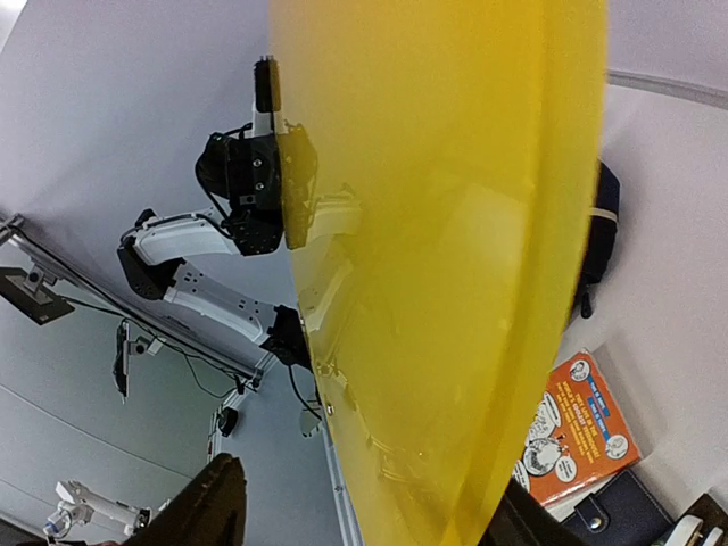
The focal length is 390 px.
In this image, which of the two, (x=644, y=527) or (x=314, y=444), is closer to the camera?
(x=644, y=527)

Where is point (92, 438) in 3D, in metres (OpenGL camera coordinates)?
(-1.253, -0.784, -1.465)

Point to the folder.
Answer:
(455, 228)

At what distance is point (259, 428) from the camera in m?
0.838

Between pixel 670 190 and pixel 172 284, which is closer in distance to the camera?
pixel 670 190

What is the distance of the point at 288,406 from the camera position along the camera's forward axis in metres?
0.795

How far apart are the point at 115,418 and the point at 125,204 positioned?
1286 millimetres

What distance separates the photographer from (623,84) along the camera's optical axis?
0.505 m

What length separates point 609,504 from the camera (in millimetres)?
253

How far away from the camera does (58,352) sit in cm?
132.2

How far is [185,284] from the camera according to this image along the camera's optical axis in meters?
0.619

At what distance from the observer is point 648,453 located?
263mm

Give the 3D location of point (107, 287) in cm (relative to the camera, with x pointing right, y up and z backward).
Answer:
(-58.8, -3.1, -80.3)

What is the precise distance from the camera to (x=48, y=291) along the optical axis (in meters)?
0.769

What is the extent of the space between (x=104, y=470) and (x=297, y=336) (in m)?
1.639

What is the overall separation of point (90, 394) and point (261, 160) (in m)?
1.682

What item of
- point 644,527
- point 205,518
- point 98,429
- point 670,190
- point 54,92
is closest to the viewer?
point 205,518

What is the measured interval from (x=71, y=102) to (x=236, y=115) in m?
0.354
